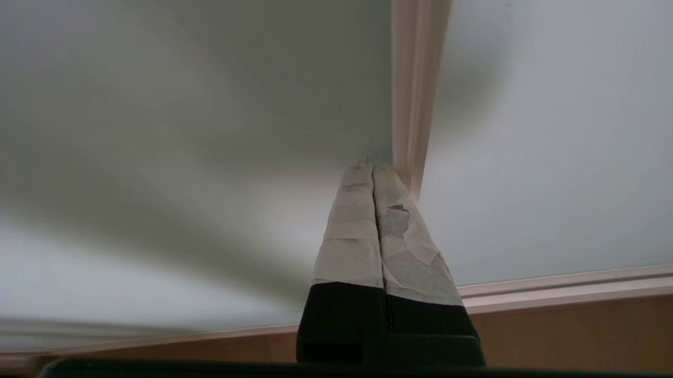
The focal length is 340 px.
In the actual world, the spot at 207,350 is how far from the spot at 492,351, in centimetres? 66.2cm
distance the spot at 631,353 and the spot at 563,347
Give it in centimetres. 14.1cm
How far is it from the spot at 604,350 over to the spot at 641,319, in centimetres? 11.7cm
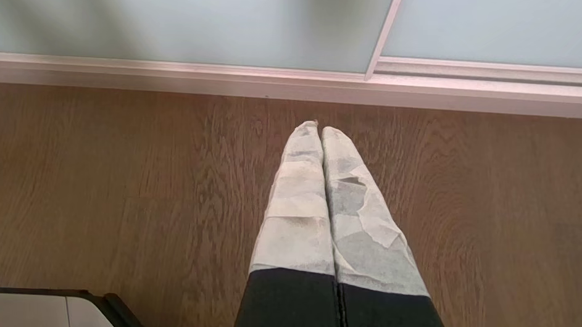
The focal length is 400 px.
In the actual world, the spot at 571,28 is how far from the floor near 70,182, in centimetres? 89.2cm
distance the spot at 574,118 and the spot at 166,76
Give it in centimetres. 84.1cm
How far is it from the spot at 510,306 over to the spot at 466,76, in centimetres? 42.2cm
